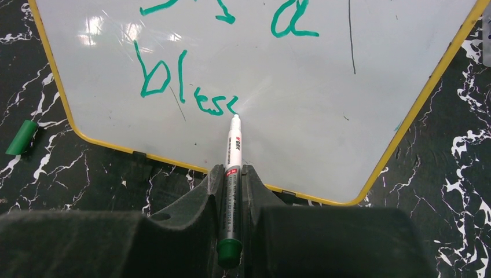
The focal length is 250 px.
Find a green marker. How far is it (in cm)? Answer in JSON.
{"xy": [24, 135], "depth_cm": 27.8}
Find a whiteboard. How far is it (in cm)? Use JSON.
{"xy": [316, 66], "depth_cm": 16.9}
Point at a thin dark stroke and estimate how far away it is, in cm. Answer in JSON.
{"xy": [169, 86], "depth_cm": 20.5}
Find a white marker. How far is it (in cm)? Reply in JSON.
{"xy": [232, 249], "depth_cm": 5.1}
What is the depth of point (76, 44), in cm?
20.1
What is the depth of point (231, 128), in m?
0.188
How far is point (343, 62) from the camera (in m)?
0.163
